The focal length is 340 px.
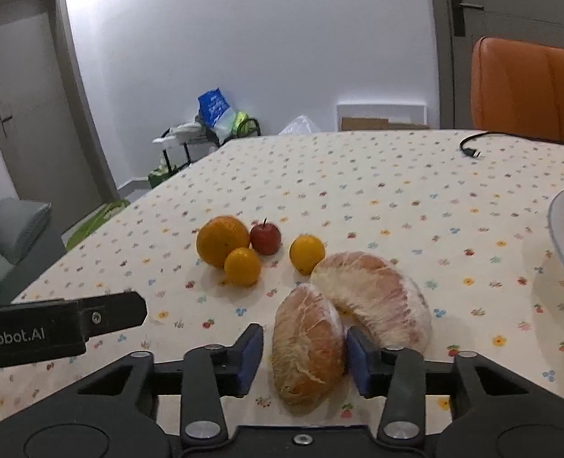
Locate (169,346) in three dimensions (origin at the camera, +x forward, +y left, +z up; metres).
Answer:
(0.189, 0.069, -0.070)

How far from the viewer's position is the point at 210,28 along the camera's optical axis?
1703 mm

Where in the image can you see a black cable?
[472,151]

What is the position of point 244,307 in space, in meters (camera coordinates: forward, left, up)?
(0.208, 0.024, -0.049)

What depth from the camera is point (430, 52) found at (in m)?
1.319

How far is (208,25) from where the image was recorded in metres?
1.692

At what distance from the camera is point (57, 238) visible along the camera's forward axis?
1.316m

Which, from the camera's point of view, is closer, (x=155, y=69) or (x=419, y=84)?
(x=419, y=84)

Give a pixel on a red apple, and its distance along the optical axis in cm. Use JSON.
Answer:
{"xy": [265, 238], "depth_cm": 24.8}

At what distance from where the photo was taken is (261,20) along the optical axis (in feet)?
5.141

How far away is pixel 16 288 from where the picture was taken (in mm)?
1106

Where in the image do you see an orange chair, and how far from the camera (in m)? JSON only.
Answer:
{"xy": [556, 93], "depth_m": 0.455}

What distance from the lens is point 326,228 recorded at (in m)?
0.271

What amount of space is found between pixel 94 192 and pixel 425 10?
2.686 m

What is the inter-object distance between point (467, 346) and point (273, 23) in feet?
5.985

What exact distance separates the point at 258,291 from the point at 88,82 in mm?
2772

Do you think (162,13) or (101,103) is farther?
(101,103)

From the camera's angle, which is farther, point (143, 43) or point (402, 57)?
point (143, 43)

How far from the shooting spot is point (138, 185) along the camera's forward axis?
8.871 ft

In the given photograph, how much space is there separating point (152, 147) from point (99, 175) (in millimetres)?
551
